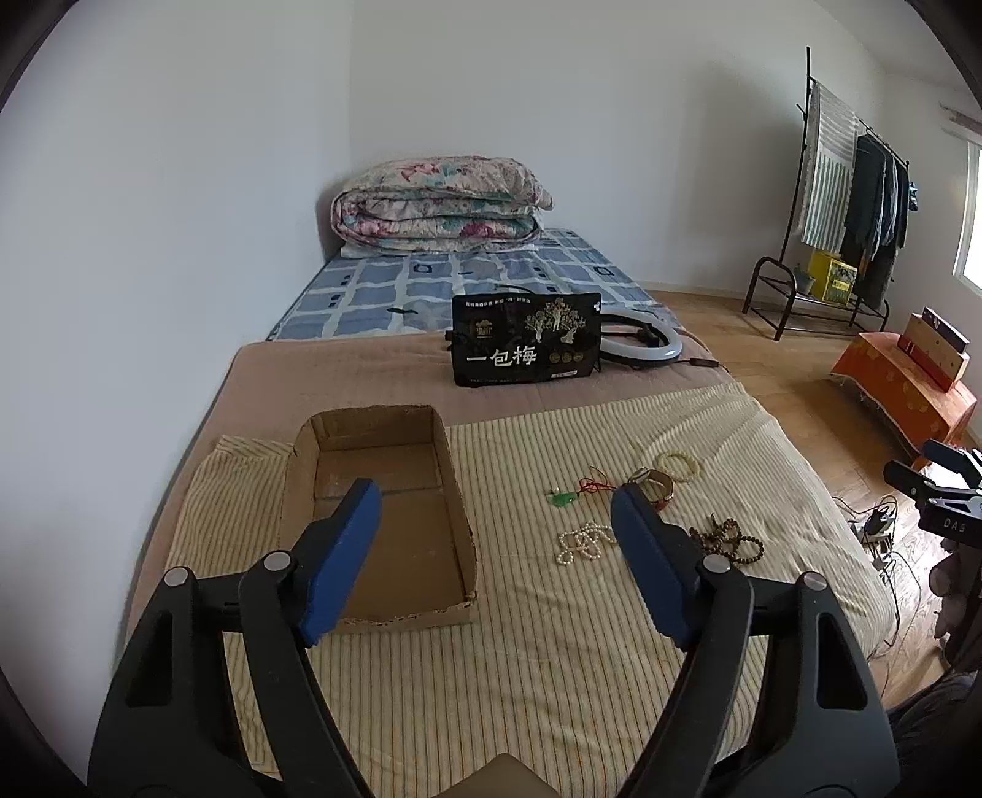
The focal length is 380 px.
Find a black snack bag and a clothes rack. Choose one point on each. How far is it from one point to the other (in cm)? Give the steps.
Black snack bag: at (506, 339), depth ≈ 57.1 cm
Clothes rack: at (782, 328), depth ≈ 152.0 cm
Offset across the image ≈ 150.0 cm
Depth offset = 152.0 - 57.1 = 94.9 cm
Total distance = √(offset across the image² + depth offset²) = √(150.0² + 94.9²) = 177.5 cm
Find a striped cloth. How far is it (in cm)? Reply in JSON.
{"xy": [560, 677], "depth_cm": 25.6}
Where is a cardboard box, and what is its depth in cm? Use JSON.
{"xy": [417, 580], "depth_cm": 32.7}
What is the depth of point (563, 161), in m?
1.506
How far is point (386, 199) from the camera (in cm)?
107.8
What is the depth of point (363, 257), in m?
1.169
